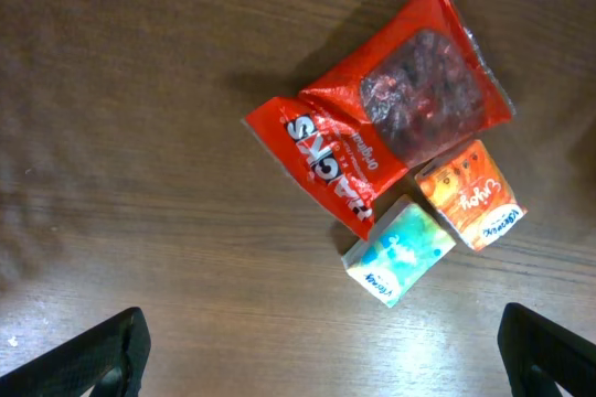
Relative to where the gripper currently aims, the red snack bag seen at (x=410, y=95) lies 5.5 cm to the right and 3.0 cm up.
Measured along the approach axis, the fingertips are short of the red snack bag seen at (x=410, y=95) by 16.9 cm.
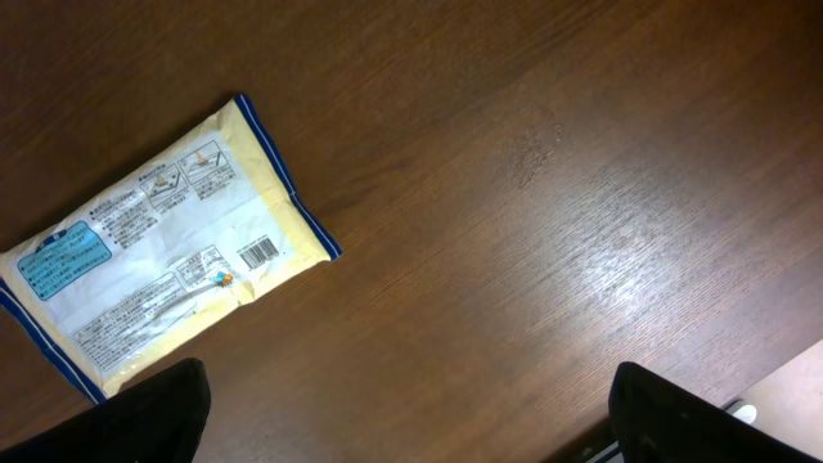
Measured along the approach axis, the fingertips are short of the barcode by 20.1 cm.
